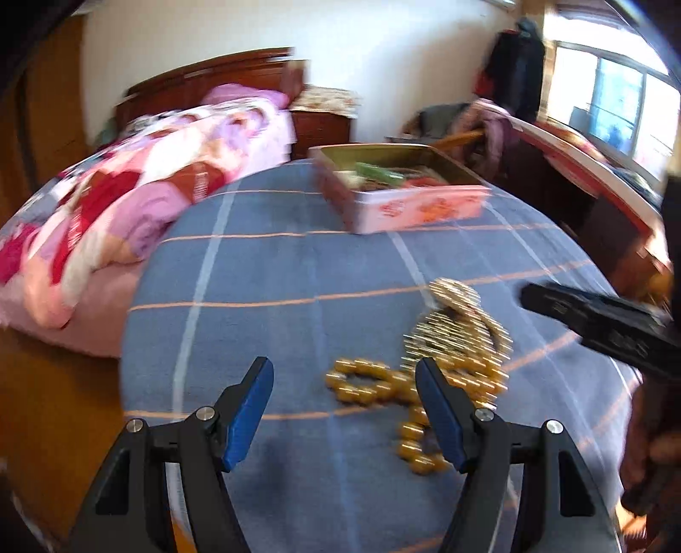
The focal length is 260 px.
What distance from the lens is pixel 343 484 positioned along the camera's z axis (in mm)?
106

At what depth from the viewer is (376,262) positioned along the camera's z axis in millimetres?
235

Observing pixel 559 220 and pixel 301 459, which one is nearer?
pixel 301 459

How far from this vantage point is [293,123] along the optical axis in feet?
5.82

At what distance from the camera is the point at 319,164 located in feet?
0.98

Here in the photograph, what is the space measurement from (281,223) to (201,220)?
0.307 feet

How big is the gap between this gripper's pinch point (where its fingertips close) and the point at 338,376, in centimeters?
2.7

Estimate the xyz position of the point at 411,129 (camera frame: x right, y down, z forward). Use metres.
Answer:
(0.418, -1.008, 1.341)

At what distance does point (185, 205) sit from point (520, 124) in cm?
170.7

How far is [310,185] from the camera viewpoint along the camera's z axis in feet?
1.09

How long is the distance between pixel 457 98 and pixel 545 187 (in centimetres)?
147.2

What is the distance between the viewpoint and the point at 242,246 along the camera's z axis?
0.23 meters

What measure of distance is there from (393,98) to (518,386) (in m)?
2.59

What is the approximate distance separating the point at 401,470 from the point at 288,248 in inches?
7.97

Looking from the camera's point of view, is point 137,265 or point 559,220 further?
point 559,220

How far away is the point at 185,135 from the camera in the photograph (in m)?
0.65

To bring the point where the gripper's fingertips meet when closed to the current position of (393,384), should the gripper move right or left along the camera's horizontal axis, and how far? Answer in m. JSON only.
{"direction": "right", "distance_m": 0.029}

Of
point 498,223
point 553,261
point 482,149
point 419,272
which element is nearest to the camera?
point 419,272

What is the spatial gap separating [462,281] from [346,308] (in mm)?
114

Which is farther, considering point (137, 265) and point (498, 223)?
point (137, 265)

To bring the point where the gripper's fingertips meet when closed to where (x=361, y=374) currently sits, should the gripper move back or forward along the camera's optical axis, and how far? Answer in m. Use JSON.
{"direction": "forward", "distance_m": 0.027}

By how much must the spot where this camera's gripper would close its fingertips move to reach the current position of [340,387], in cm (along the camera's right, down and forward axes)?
(-0.2, 2.0, 1.6)

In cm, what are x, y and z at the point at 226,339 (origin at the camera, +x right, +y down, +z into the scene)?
(-7.9, 3.1, 16.3)

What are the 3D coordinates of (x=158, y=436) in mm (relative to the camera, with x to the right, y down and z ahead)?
(-62, 48, 61)

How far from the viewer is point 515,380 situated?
15.3 cm

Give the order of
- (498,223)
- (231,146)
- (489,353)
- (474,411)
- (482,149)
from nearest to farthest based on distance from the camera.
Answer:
(474,411), (489,353), (498,223), (231,146), (482,149)

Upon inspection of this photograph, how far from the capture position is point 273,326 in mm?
177
